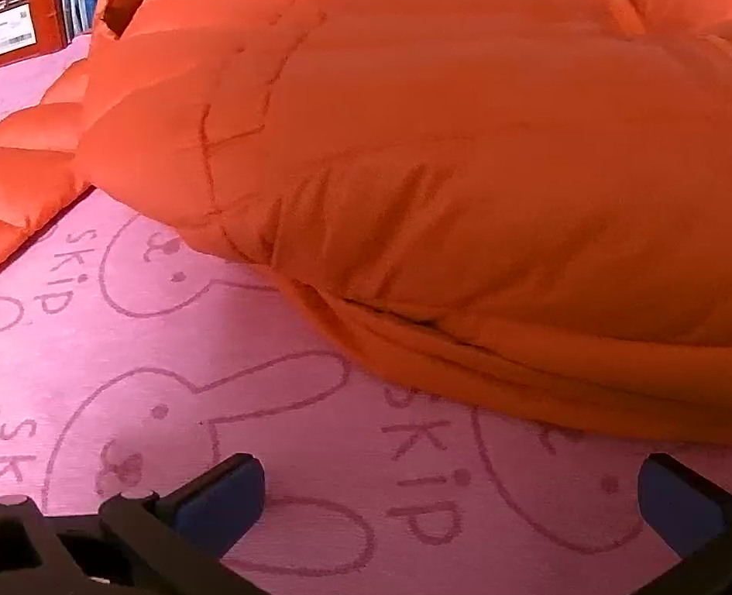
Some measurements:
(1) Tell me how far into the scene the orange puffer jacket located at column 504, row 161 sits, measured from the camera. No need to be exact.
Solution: 0.12m.
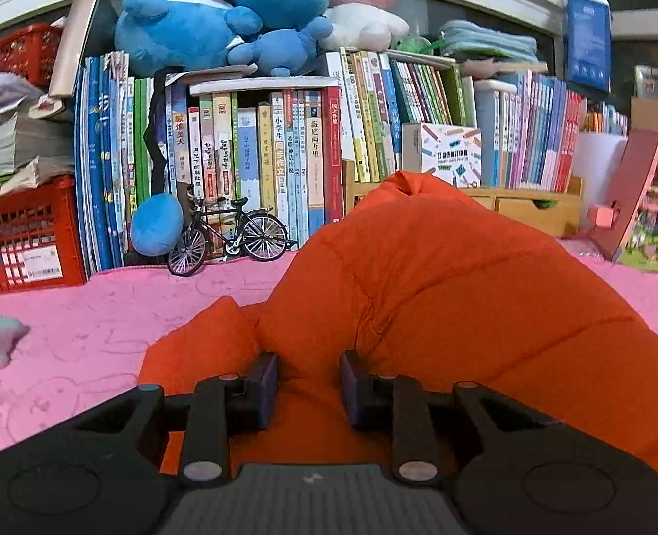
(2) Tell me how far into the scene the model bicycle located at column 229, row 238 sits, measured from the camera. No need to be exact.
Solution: 0.47m.
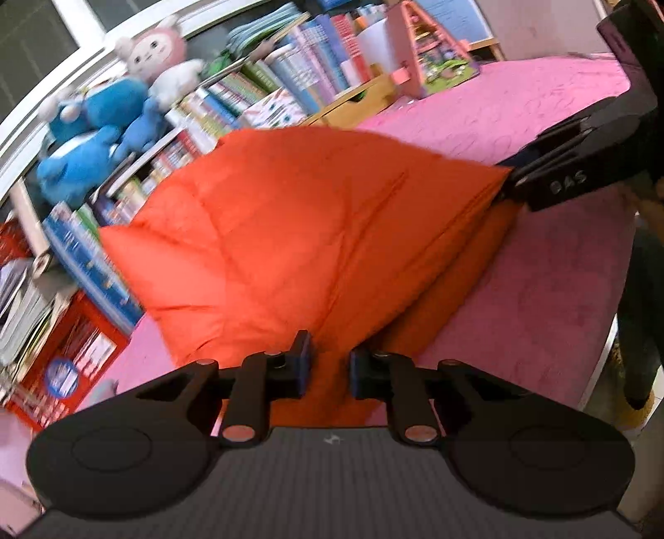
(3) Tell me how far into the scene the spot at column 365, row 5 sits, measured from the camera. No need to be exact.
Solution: 0.60m.
